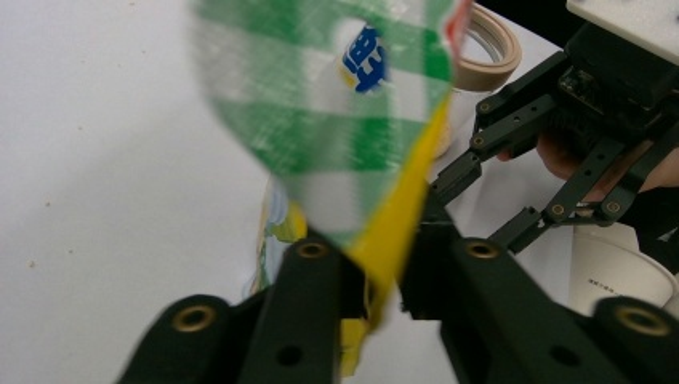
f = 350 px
For this image, is the camera closer to the spot at x=2, y=216 or not, when compared with the spot at x=64, y=95? Answer: Yes
Is the spot at x=200, y=170 more remote from the camera than the spot at x=162, y=61? Answer: No
Say the depth of the spot at x=132, y=96. Answer in mm. Answer: 247
How far back from the lens is the spot at x=594, y=261 (mm)? Answer: 266
